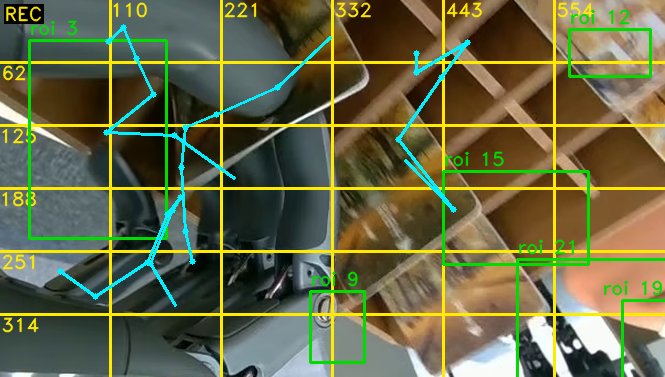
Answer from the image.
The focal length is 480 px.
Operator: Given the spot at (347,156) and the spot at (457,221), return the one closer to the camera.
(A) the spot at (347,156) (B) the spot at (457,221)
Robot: B
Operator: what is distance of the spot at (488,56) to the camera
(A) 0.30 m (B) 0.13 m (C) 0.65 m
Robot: B
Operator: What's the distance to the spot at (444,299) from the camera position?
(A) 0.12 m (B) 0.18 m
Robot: B
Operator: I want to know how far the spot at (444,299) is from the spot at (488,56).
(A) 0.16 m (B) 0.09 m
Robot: B
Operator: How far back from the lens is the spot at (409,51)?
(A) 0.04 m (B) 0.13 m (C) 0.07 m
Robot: B
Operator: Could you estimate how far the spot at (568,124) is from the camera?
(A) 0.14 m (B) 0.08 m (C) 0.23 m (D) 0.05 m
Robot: A
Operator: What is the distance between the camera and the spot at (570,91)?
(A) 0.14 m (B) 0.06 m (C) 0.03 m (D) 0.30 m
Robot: A
